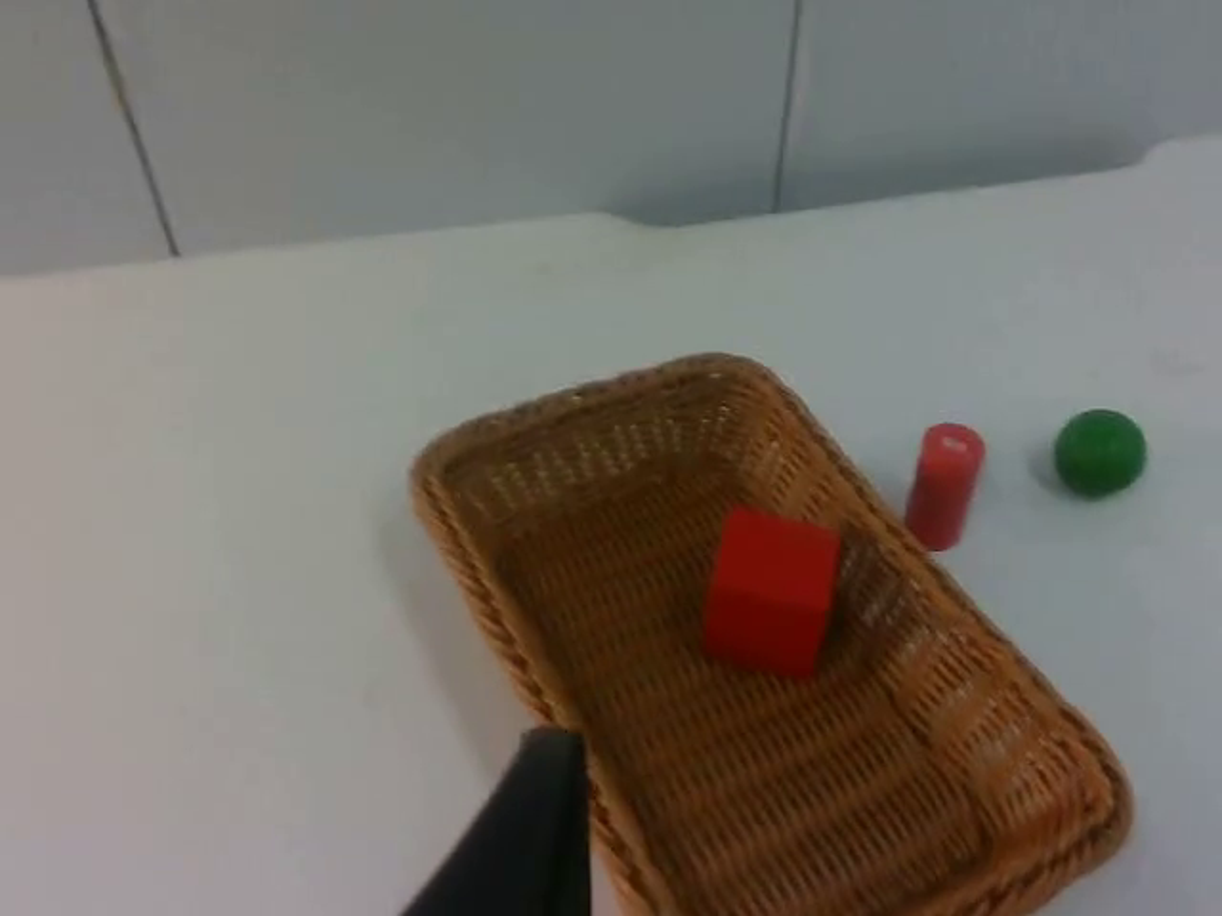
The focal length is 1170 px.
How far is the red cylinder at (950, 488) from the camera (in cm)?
53.5
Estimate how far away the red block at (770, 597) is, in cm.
51.1
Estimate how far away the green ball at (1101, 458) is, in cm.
59.9
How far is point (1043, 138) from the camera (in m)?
0.861
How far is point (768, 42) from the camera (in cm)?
75.3
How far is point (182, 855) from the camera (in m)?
0.466
